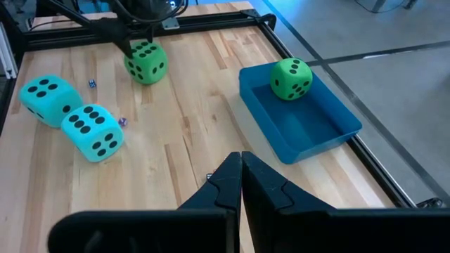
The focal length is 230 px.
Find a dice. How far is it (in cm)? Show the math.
Position in the image: (50, 98)
Endpoints: (33, 115), (67, 81)
Apparent span = √((67 − 33)² + (115 − 81)²) = 48 px
True span ≈ 9.3 cm
Distance from the camera = focal length × true span / apparent span = 230 × 9.3 / 48 = 44.6 cm
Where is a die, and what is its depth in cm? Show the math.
Position in the image: (291, 74)
Endpoints: (275, 94), (305, 64)
Apparent span = √((305 − 275)² + (94 − 64)²) = 42 px
True span ≈ 10.2 cm
Distance from the camera = focal length × true span / apparent span = 230 × 10.2 / 42 = 55.9 cm
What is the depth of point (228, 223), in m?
0.036
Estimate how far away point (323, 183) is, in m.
0.466
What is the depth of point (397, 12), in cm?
288.8
